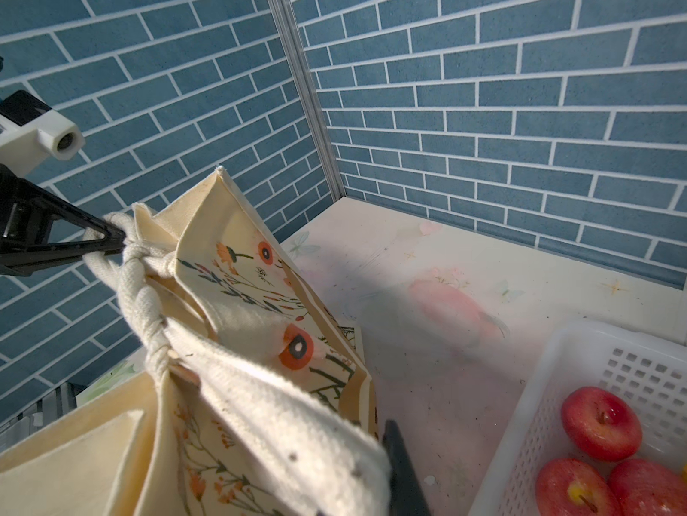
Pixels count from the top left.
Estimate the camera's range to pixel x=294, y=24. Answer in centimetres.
roughly 69.0 centimetres
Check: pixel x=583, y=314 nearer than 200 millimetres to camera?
no
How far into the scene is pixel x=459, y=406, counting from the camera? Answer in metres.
roughly 0.354 metres
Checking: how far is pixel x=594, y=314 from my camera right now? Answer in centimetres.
roughly 38.6 centimetres
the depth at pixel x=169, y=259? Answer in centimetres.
roughly 22.0 centimetres
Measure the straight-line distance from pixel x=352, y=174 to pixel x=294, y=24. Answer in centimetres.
roughly 34.3 centimetres
